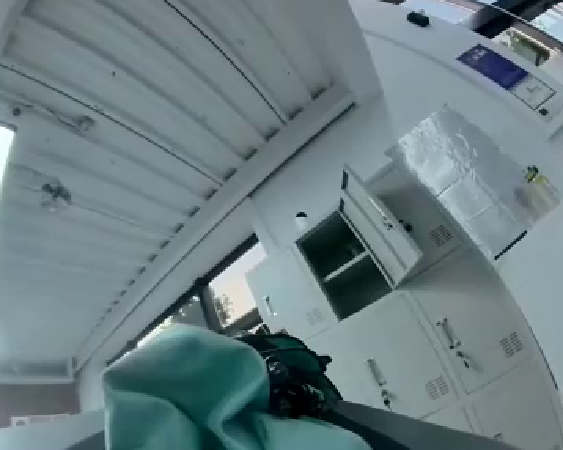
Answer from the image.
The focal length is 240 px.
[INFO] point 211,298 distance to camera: 7.5 ft.
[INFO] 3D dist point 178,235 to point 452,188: 7.1 ft.
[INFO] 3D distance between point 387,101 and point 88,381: 17.8 ft.
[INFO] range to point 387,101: 5.6 ft.
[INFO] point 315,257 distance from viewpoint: 4.2 ft.
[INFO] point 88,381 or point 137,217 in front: Point 137,217.
